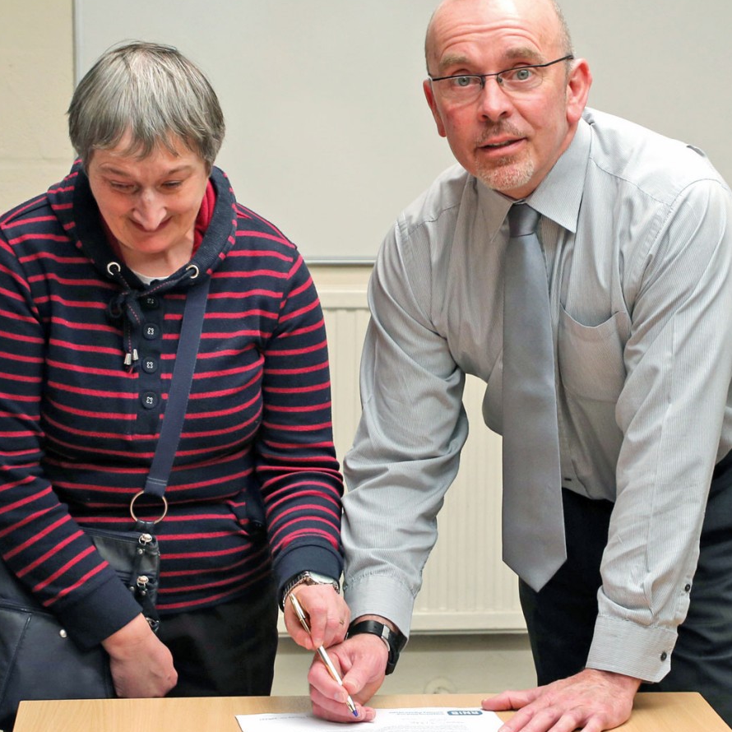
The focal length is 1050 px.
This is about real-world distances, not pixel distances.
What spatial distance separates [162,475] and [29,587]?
22 centimetres

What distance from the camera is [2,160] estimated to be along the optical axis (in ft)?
8.21

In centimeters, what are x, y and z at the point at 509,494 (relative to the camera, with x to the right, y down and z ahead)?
(21, 19, 154)

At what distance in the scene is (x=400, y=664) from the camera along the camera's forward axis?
2.87m

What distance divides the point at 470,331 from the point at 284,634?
4.76ft

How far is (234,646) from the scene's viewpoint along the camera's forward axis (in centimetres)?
150

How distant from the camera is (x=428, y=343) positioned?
1571 millimetres

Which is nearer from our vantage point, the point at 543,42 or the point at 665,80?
the point at 543,42

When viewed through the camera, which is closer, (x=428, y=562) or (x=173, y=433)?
(x=173, y=433)

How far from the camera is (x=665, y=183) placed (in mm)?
1409

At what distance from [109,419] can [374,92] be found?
4.70 ft

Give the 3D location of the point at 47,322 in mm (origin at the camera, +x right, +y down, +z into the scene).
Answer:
(-415, -56, 1361)

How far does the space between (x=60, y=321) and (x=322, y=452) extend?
0.40 m

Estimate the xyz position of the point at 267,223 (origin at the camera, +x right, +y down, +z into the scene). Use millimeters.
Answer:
(-140, -204, 1493)

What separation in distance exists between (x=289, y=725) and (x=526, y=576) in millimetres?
444

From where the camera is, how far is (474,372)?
1637mm

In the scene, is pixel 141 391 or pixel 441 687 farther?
pixel 441 687

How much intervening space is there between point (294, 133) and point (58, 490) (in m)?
1.37

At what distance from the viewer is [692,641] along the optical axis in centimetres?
150

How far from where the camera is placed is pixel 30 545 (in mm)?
1339

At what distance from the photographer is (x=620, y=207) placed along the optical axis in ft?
4.71
